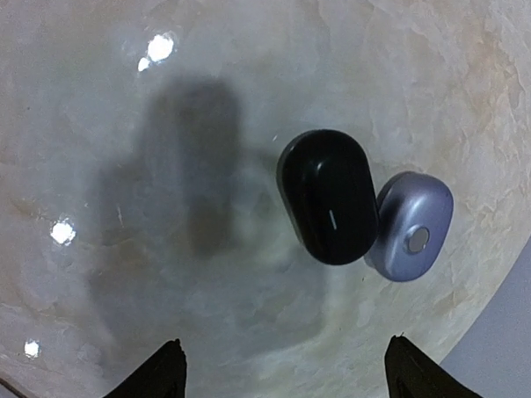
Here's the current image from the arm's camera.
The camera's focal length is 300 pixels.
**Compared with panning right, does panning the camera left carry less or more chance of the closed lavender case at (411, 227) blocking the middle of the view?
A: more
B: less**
B

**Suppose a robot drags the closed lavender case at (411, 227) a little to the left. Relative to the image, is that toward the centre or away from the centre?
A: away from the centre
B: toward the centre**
B

